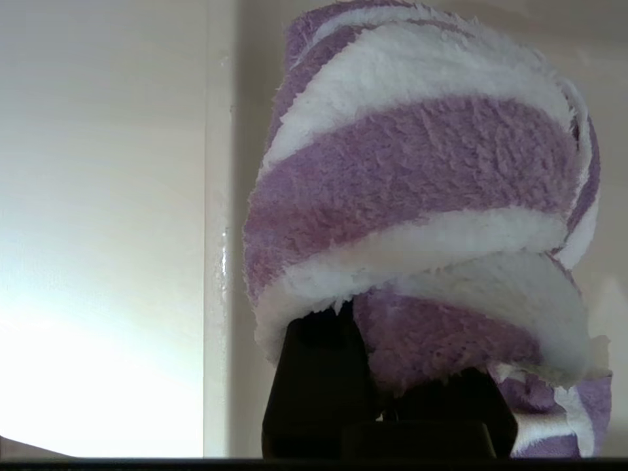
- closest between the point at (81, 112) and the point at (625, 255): the point at (625, 255)
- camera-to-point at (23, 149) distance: 31.2 centimeters
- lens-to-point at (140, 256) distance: 28.9 centimeters
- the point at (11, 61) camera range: 30.8 centimeters
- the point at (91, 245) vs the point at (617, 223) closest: the point at (617, 223)
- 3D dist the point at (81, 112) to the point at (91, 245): 9.3 centimeters
